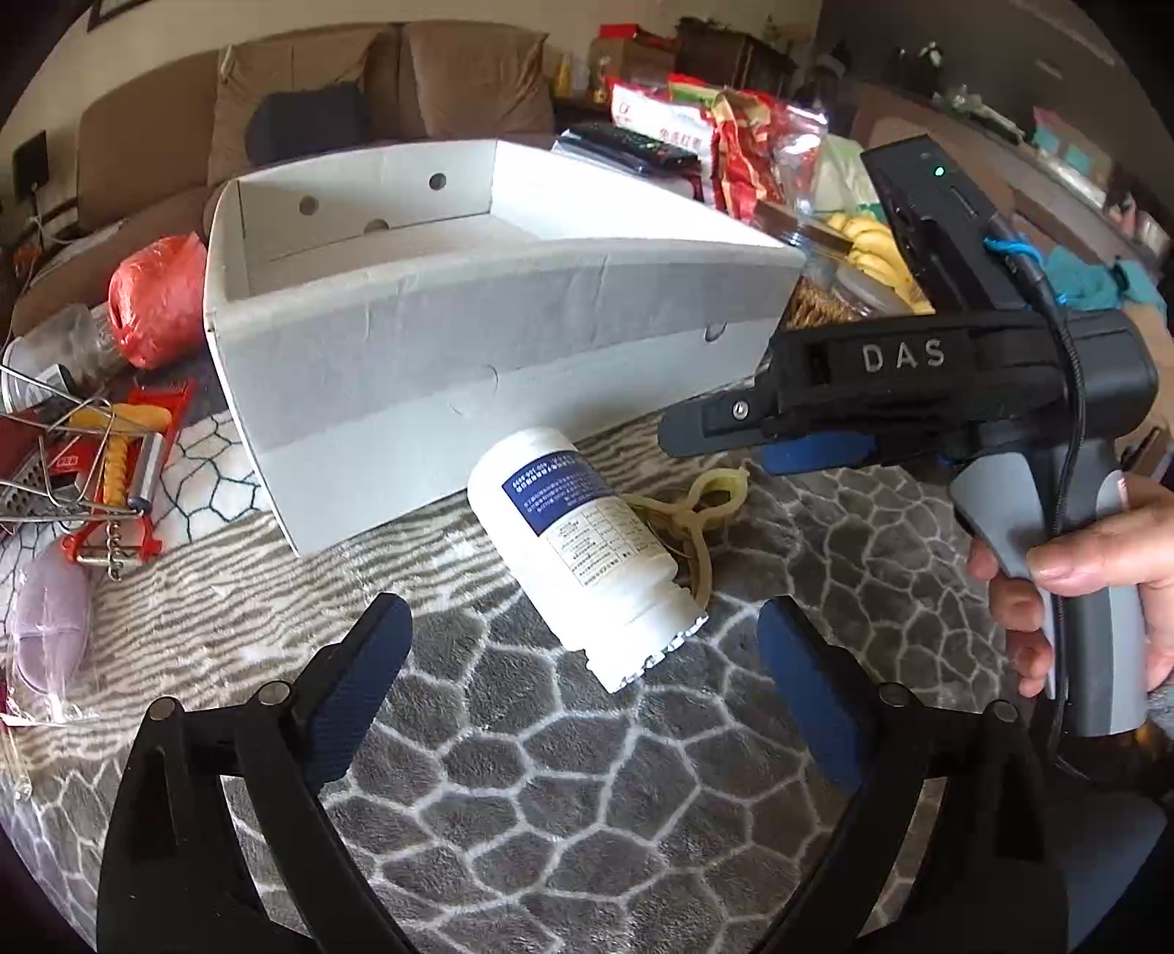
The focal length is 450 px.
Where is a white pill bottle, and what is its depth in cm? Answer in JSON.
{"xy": [596, 574], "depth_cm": 13.3}
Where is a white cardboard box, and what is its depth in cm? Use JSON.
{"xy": [409, 306], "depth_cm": 11.6}
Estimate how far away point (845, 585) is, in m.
0.19
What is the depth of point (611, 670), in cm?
13.0
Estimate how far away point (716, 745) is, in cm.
13.8
